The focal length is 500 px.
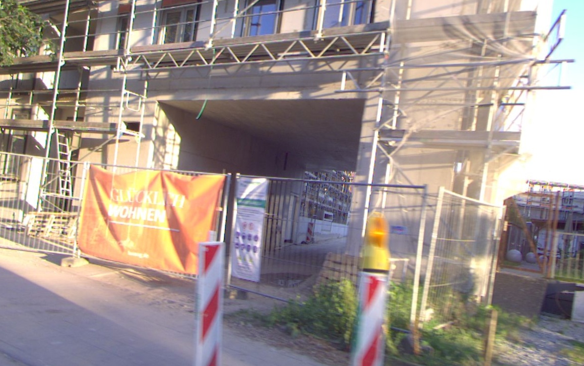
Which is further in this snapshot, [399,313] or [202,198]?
[202,198]

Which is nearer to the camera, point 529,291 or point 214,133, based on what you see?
point 529,291

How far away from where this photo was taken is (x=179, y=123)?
1547 cm

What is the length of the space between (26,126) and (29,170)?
2441 millimetres

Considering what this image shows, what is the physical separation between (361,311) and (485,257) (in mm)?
3086

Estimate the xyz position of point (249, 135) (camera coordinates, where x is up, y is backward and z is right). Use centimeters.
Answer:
(165, -1820, -155)

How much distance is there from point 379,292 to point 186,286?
21.4 ft

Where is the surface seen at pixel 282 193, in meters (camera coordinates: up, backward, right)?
(-0.46, -22.99, -0.41)

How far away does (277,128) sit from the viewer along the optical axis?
16.0 metres

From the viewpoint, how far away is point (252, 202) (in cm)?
803

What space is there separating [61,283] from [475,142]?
23.5 ft

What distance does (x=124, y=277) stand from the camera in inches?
370

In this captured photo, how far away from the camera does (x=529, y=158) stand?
8393 mm

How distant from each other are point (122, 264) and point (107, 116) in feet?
25.7

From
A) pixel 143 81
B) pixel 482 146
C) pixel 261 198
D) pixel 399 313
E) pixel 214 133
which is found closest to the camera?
pixel 399 313

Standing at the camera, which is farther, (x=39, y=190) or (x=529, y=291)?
(x=39, y=190)

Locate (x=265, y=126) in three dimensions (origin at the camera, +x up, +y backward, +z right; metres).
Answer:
(1.71, -16.03, -0.84)

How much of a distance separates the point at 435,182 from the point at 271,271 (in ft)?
20.3

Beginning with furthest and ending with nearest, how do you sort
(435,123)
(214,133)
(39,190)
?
(39,190)
(214,133)
(435,123)

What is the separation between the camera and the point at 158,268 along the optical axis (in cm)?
889

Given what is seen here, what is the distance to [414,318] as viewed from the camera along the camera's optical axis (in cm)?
611

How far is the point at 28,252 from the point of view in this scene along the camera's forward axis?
35.8 ft

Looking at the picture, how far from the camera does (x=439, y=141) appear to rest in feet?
28.8
